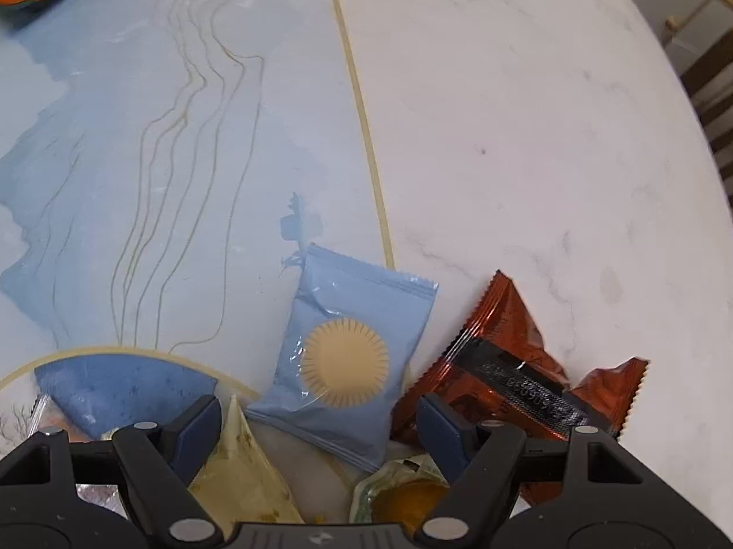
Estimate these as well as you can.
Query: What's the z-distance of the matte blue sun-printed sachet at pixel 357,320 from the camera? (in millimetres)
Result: Roughly 187 millimetres.
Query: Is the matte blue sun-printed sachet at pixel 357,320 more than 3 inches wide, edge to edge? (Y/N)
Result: N.
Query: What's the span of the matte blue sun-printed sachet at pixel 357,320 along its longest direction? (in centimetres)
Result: Roughly 8.4 centimetres.
